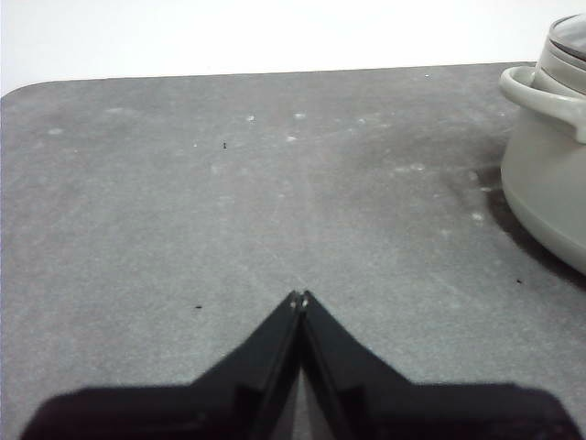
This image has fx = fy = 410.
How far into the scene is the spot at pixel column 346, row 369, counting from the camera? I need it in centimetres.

approximately 8cm

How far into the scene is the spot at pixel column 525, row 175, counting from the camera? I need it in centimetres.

approximately 30cm

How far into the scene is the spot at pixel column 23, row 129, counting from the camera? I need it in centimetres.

approximately 52cm

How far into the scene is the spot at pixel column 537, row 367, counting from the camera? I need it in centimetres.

approximately 23cm

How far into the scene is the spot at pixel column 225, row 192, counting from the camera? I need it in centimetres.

approximately 39cm

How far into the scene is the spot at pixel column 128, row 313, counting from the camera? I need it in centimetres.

approximately 27cm

